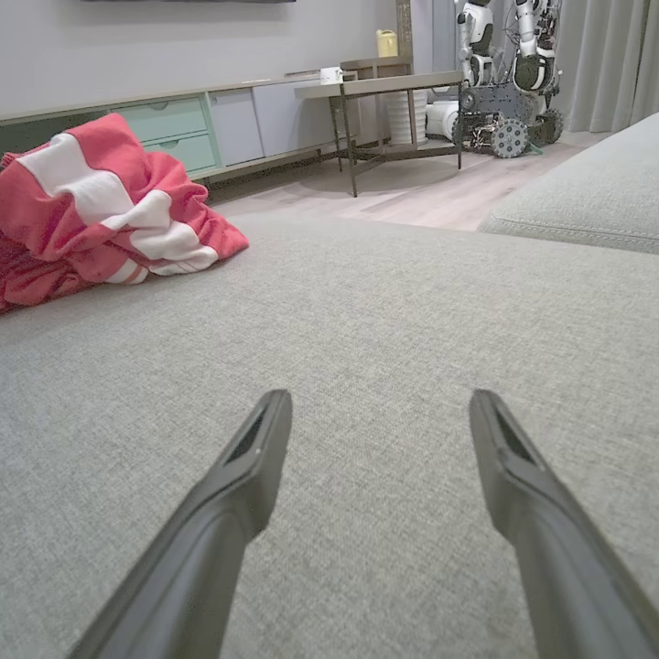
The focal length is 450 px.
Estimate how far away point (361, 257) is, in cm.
29.8
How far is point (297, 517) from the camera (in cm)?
12.4
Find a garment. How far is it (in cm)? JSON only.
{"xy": [91, 216], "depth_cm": 26.6}
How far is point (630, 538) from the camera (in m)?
0.106
